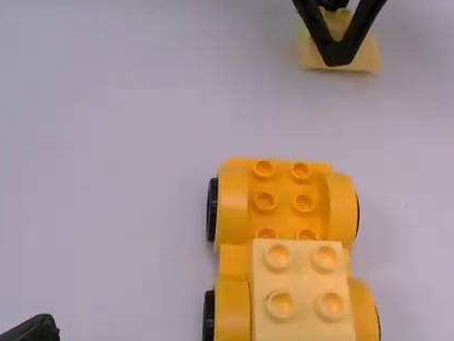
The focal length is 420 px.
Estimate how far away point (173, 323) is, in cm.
16.3
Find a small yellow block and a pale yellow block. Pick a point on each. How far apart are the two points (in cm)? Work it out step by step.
Small yellow block: at (367, 59), depth ≈ 26.0 cm
Pale yellow block: at (304, 337), depth ≈ 13.0 cm
Gap in the image plane ≈ 13.3 cm
Depth gap = 26.0 - 13.0 = 13.0 cm
Straight-line distance = √(gap in the image plane² + depth gap²) = √(13.3² + 13.0²) = 18.6 cm
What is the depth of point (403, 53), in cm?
27.9
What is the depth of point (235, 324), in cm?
13.4
